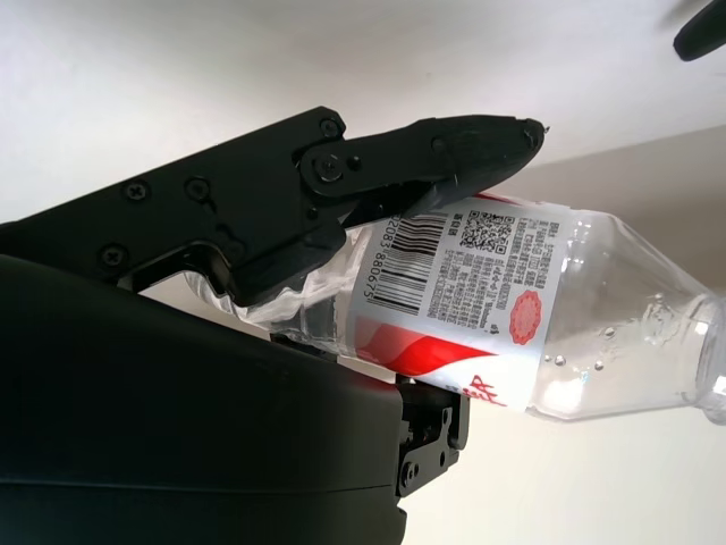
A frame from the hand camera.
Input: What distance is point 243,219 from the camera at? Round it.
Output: 7 centimetres
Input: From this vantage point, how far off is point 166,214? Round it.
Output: 7 centimetres
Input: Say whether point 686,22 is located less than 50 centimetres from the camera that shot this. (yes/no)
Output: yes
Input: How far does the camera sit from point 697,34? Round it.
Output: 25 centimetres
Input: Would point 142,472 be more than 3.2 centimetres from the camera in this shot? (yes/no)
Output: yes
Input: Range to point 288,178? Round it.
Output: 8 centimetres
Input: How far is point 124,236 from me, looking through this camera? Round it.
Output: 7 centimetres
